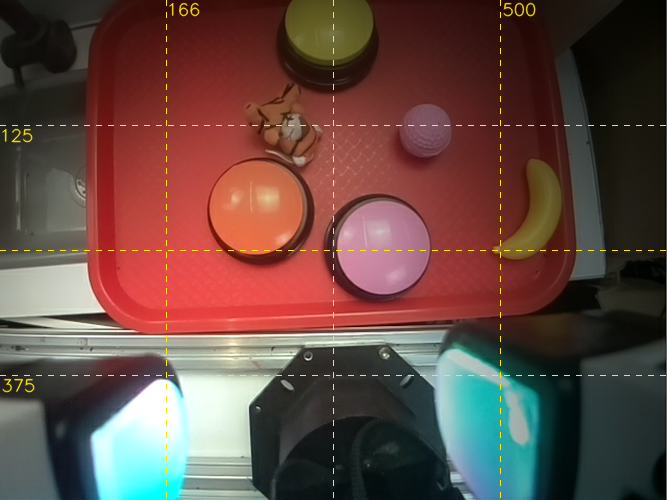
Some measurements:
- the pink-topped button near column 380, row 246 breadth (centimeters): 8.3
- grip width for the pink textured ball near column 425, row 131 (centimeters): 4.0
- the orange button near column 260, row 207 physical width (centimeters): 8.1
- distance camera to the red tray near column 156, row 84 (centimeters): 29.6
